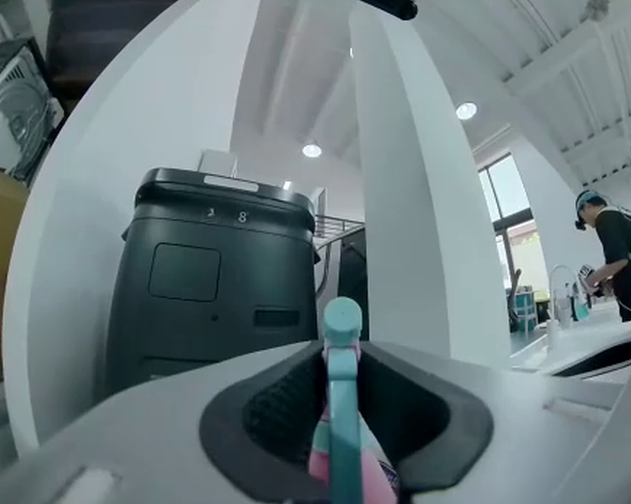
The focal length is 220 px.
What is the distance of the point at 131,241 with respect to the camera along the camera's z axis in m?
0.448

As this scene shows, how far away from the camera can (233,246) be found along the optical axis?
513 mm

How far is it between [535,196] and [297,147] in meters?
5.772

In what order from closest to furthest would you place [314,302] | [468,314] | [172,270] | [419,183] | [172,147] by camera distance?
1. [468,314]
2. [419,183]
3. [172,270]
4. [314,302]
5. [172,147]

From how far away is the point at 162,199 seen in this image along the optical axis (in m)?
0.476

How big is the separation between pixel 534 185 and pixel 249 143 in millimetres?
6774

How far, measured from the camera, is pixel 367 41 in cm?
63.4

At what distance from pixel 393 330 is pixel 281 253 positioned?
32.4 cm

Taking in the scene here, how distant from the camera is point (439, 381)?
0.064 metres

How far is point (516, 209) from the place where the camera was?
12.211 ft

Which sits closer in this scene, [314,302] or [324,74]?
[314,302]

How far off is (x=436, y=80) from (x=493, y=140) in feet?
18.448

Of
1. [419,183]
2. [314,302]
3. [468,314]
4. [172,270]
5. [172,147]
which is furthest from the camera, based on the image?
[172,147]

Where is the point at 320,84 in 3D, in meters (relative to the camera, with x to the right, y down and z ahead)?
(0.049, -3.428, 3.819)

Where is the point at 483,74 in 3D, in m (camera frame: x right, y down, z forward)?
(1.303, -1.399, 1.133)

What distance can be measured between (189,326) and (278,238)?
293 millimetres

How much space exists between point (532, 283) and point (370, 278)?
515.2 centimetres

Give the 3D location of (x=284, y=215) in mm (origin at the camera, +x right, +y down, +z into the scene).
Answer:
(-85, -98, 588)

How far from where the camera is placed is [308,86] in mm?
3876

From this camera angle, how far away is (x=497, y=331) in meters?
0.328

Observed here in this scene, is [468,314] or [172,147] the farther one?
[172,147]

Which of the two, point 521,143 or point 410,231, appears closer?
point 410,231

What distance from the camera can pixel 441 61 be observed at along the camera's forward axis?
1101mm
